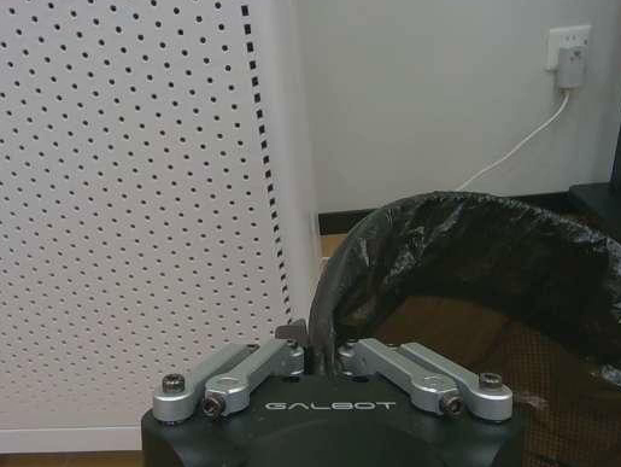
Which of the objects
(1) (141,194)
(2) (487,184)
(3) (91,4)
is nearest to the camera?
(3) (91,4)

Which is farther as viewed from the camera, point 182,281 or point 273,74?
point 182,281

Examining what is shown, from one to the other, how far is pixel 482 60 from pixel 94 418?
0.97 metres

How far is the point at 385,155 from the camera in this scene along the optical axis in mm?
1106

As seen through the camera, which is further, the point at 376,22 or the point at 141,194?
the point at 376,22

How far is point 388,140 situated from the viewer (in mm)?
1091

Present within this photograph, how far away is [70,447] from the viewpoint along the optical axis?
586 mm

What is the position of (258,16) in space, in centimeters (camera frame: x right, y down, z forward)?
(-4.2, -17.5, 37.5)

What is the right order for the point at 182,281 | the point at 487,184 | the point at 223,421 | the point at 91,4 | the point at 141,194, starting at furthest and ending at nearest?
1. the point at 487,184
2. the point at 182,281
3. the point at 141,194
4. the point at 91,4
5. the point at 223,421

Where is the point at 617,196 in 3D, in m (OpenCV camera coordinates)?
(0.652, -0.080, 1.024)

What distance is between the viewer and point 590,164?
110.8 centimetres

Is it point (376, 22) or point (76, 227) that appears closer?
point (76, 227)

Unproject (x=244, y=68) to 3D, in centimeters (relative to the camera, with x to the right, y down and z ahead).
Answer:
(-5.4, -13.5, 38.1)

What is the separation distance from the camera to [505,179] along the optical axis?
112.9cm

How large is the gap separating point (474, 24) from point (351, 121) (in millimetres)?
317

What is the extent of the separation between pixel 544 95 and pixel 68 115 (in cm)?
98.4

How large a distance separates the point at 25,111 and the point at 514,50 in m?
0.95

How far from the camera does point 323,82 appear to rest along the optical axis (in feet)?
3.38

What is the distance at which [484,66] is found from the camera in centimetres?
101.5

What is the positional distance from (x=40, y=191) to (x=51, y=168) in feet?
0.09

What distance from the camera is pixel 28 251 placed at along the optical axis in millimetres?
463

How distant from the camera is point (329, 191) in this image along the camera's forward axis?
3.764 ft

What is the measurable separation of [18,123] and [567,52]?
1.01 m
